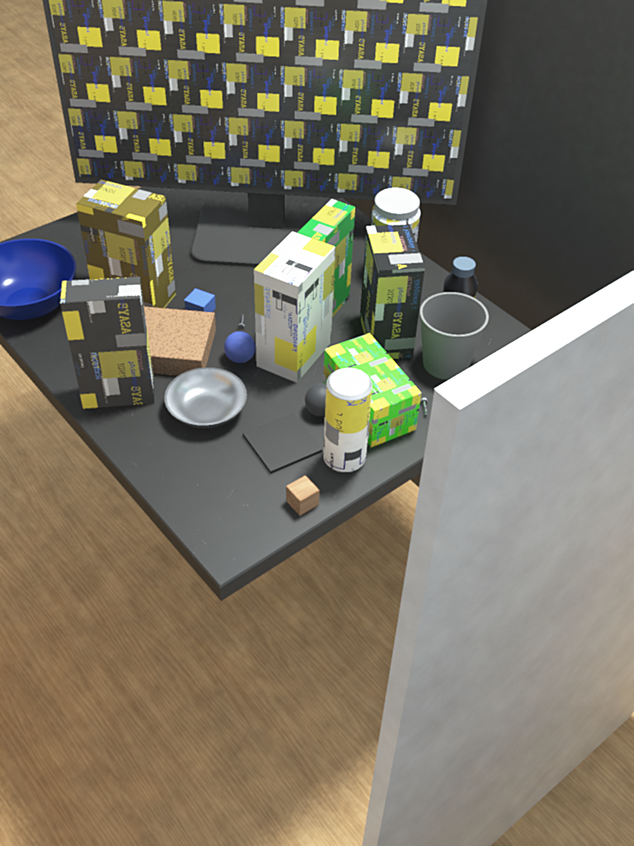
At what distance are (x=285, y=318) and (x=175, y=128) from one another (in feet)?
1.245

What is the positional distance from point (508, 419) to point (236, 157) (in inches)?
37.70

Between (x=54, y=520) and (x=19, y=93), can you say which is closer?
(x=54, y=520)

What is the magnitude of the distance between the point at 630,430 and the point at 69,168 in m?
2.372

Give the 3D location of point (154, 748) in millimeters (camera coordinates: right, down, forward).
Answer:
(-268, 537, 1578)

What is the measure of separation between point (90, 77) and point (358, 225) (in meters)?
0.468

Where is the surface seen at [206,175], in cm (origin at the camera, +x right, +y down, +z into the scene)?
(-16.7, -37.4, 144.5)

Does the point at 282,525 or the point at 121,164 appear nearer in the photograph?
the point at 282,525

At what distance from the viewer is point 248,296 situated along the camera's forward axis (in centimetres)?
141.7

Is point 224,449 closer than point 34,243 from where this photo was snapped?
Yes

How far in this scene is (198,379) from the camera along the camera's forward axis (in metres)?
1.270

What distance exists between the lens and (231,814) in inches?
59.31

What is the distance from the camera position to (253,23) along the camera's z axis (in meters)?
1.273

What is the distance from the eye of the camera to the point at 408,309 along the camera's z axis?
4.155 feet

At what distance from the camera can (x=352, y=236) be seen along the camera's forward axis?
1335mm

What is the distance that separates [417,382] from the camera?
4.260 ft

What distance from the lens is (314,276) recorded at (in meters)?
1.204

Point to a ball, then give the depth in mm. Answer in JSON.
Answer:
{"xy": [239, 347], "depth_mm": 1285}
